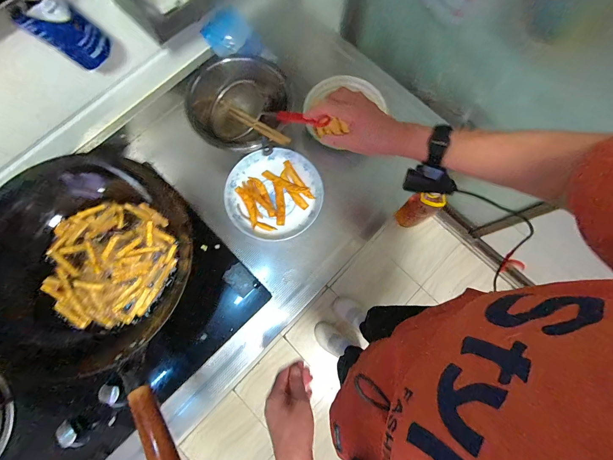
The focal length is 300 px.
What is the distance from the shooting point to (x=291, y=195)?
2.040 ft

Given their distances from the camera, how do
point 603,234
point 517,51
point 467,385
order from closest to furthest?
1. point 467,385
2. point 603,234
3. point 517,51

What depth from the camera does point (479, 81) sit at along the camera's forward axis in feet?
2.920

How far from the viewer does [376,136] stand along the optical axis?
434 millimetres

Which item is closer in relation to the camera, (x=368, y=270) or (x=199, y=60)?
(x=199, y=60)

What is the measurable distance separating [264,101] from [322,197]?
27.0 cm

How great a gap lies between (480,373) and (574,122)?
939 millimetres

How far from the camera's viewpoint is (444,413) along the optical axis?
0.236 meters

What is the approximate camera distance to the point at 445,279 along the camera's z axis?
136.3 centimetres

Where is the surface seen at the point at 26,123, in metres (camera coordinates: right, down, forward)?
(-0.500, -0.190, 0.528)

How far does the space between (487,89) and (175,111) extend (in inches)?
34.86

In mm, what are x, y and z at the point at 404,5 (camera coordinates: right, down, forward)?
(271, -623, 823)

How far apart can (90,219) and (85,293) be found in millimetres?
128

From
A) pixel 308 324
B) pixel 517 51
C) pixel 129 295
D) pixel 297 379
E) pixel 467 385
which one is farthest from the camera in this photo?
pixel 308 324

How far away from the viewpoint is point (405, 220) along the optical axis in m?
1.378

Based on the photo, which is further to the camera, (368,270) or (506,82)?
(368,270)

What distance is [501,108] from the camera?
90.7 cm

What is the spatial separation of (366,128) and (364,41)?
675 mm

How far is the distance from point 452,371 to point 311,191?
1.401 feet

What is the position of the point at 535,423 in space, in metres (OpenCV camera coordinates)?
(0.140, 0.118, 0.181)

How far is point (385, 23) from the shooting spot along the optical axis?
875 millimetres

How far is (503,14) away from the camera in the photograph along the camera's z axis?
28.95 inches

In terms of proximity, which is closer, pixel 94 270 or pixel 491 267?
pixel 94 270
